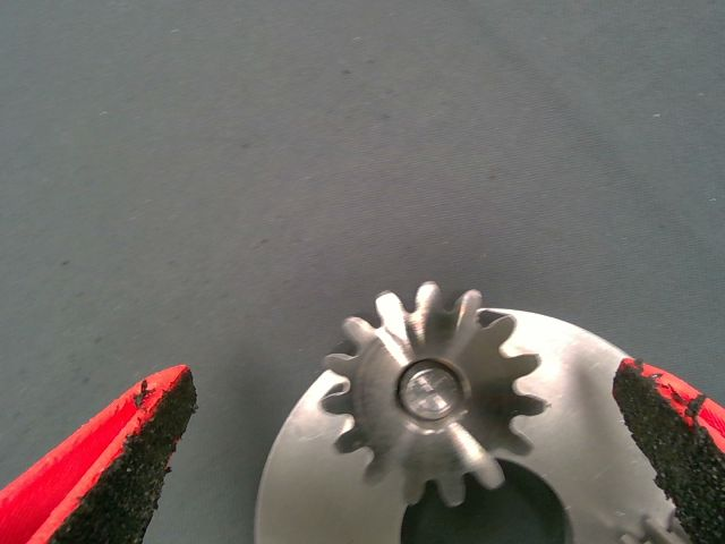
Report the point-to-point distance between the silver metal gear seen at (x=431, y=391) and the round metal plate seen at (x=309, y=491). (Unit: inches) 2.3in
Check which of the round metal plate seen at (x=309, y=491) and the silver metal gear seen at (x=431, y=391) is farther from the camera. the round metal plate
